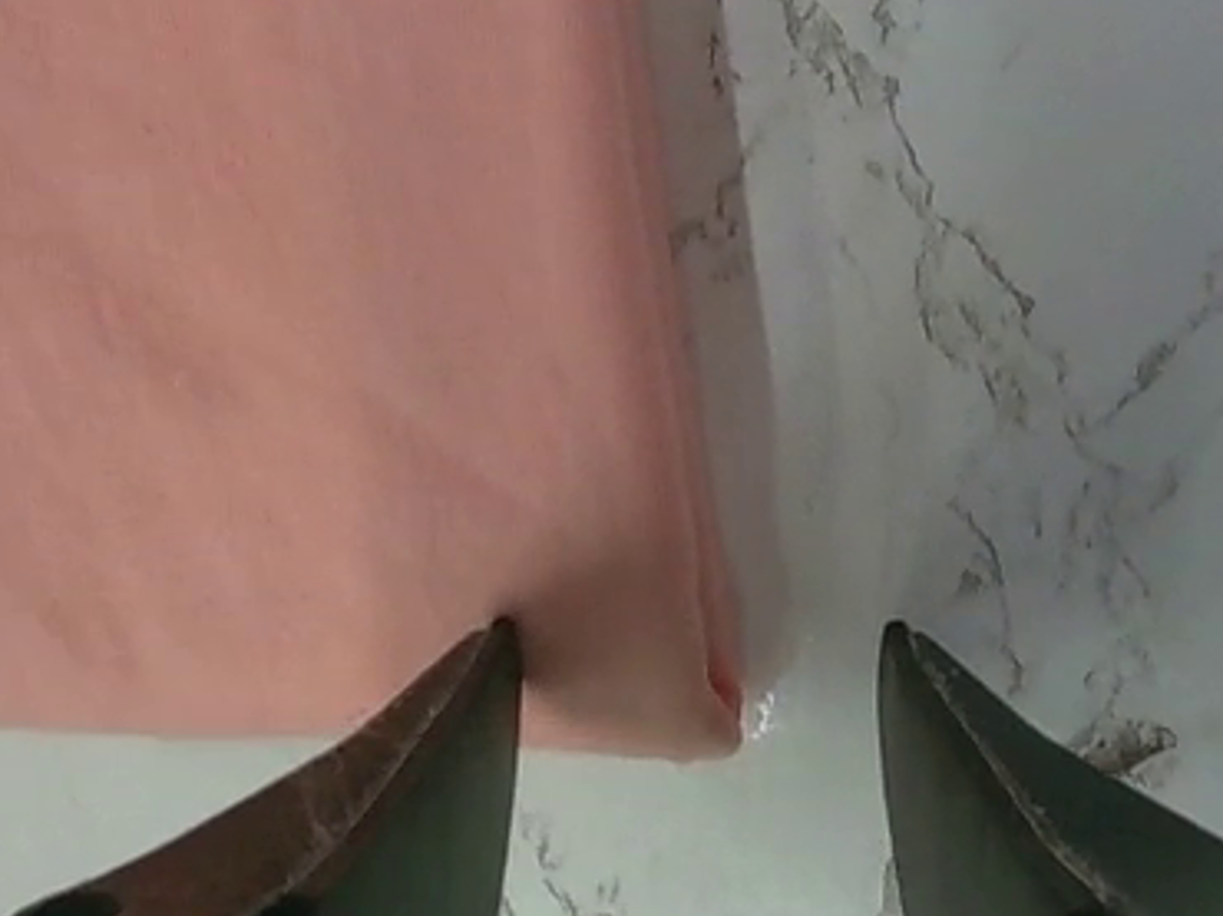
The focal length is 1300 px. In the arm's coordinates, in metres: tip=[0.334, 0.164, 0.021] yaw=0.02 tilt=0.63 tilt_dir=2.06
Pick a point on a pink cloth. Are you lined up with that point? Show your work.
Pink cloth: at (173, 332)
Spot straight below the gripper: (698, 666)
Gap right in the picture ≈ -0.059 m
Gap up in the picture ≈ 0.037 m
Picture right, in the arm's axes = (cos(yaw), sin(yaw)) = (cos(0.02), sin(0.02)) = (1.000, 0.020)
Picture up, in the arm's axes = (-sin(yaw), cos(yaw)) = (-0.020, 1.000)
Move = gap right * picture right + gap up * picture up = -0.059 * (1.000, 0.020) + 0.037 * (-0.020, 1.000) = (-0.060, 0.036) m
Target = tip + move = (0.334, 0.164) + (-0.060, 0.036) = (0.274, 0.200) m
Distance to move = sqrt((-0.060)^2 + 0.036^2) = 0.070 m
Lined up (within 0.02 m)? 0.070 >= 0.02, so no
